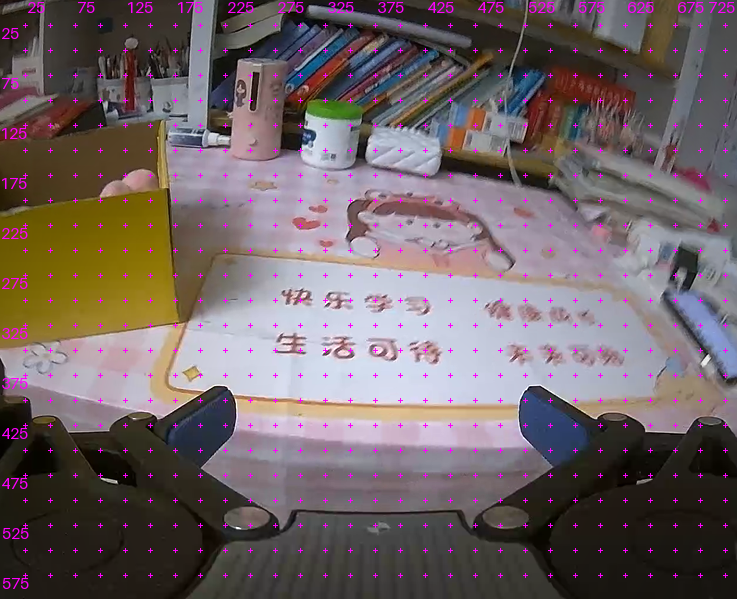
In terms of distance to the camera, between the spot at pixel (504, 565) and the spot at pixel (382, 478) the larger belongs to the spot at pixel (382, 478).
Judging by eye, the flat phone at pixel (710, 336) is 406 mm from the camera.
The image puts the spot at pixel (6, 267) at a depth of 237 mm.
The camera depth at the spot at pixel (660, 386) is 361 mm.
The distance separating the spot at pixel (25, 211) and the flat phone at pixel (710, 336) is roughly 668 mm.
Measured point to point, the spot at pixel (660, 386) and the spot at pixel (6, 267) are 574 mm apart.
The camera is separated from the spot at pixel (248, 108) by 620 mm.
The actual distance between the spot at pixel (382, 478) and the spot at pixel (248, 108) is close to 569 mm.
